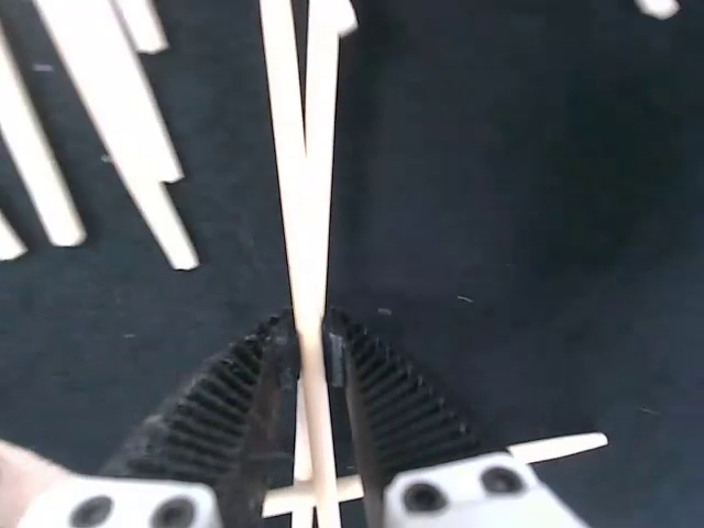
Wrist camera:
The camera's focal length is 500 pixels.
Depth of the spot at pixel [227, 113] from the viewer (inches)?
4.8 inches
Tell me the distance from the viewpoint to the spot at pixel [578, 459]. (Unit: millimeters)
176 millimeters
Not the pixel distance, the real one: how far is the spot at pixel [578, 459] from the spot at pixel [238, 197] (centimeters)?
14.7 centimeters
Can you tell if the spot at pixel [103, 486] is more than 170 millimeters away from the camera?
no
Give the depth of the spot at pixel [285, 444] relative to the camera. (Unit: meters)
0.149 meters
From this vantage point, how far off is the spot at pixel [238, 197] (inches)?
5.1 inches
